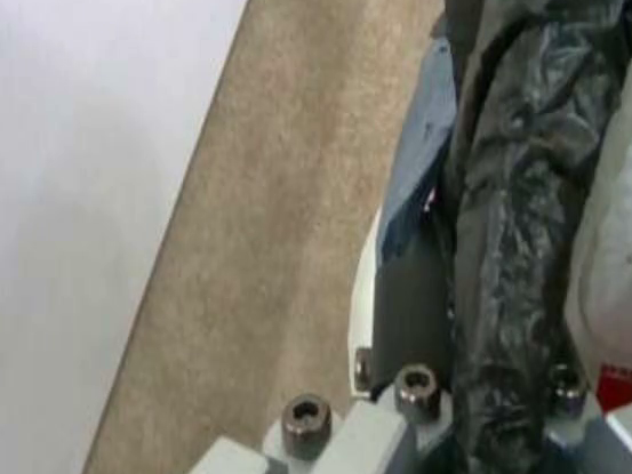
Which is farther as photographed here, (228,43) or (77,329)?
(228,43)

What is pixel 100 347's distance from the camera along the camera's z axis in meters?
0.51

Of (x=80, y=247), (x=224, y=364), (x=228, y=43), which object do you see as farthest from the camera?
(x=228, y=43)

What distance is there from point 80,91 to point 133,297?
0.551ft

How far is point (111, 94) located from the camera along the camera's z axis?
18.28 inches

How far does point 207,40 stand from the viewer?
61.5 centimetres

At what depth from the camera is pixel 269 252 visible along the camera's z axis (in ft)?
1.91

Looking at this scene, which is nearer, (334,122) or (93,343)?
(93,343)

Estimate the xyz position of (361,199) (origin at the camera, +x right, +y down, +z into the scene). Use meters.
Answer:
(0.050, -0.030, 0.597)

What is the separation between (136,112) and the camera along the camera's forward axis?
504 mm

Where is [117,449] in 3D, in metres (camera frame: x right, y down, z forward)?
(-0.171, 0.140, 0.522)

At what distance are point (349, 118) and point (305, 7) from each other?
0.14m

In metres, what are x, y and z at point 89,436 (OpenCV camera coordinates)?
(-0.190, 0.129, 0.513)

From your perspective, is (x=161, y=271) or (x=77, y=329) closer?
(x=77, y=329)

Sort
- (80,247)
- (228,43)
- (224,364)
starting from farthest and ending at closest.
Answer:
1. (228,43)
2. (224,364)
3. (80,247)

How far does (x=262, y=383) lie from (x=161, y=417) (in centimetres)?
9.1

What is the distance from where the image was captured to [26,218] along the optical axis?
39.6cm

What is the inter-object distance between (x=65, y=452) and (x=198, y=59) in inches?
11.84

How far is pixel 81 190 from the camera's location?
17.61 inches

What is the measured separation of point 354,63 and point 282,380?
29.8 cm

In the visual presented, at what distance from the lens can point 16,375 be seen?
16.22 inches

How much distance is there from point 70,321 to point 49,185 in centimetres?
8.9

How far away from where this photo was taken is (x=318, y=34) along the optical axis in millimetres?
688
